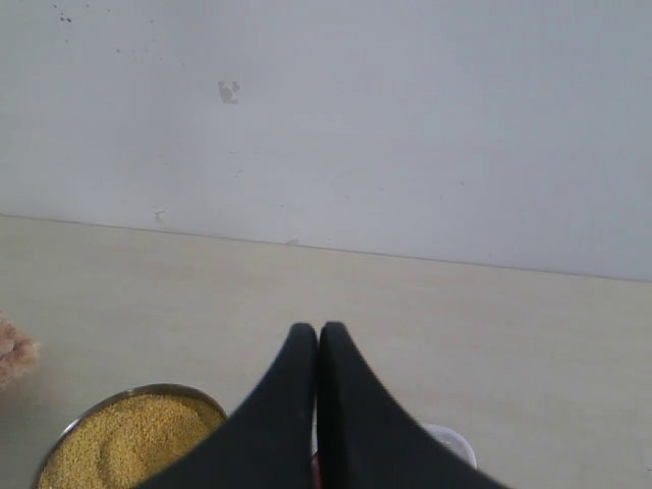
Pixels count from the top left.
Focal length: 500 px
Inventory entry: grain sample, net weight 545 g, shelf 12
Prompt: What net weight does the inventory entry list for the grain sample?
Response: The entry lists a net weight of 545 g.

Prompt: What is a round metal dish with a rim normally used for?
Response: Holding or serving food

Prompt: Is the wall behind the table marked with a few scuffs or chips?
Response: Yes, the wall has a few scuffs and chips on it.

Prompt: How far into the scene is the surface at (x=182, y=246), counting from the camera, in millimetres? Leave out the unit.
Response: 771

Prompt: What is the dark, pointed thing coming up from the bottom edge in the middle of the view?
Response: It looks like the gripper's own pair of dark fingers.

